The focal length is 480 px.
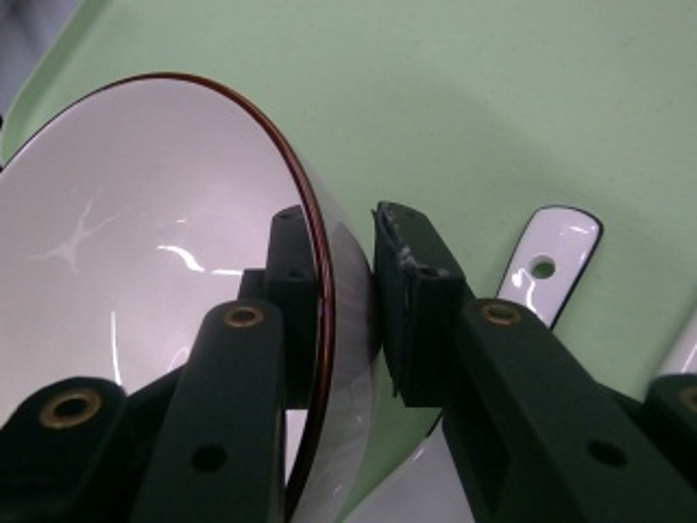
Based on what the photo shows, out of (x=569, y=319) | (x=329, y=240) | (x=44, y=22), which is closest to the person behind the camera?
(x=329, y=240)

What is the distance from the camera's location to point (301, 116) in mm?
181

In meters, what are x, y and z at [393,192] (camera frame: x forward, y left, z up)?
(0.155, -0.014, 0.022)

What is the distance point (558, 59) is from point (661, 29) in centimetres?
2.5

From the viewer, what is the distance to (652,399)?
0.063 meters

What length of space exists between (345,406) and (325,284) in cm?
2.2

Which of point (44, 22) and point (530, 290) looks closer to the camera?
point (530, 290)

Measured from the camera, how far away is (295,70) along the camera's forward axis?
18.9 cm

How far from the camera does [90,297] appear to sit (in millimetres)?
172

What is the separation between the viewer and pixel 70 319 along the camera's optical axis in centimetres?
16.9

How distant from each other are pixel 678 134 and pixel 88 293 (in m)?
0.192

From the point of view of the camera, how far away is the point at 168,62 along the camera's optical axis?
23.1cm

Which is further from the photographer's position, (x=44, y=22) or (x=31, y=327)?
(x=44, y=22)

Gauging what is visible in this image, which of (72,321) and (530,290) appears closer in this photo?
(530,290)

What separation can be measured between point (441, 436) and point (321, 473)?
2.37 inches

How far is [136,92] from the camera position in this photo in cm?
13.0

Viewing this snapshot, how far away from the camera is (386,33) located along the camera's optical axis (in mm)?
172

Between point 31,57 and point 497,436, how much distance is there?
0.378 m

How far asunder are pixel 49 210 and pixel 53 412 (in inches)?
5.18

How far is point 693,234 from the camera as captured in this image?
116 millimetres

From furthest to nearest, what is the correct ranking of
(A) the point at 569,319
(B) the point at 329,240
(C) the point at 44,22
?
1. (C) the point at 44,22
2. (A) the point at 569,319
3. (B) the point at 329,240

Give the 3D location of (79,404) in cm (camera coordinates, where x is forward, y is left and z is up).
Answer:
(5.8, 3.5, -1.8)

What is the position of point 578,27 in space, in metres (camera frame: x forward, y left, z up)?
(0.141, -0.067, 0.068)
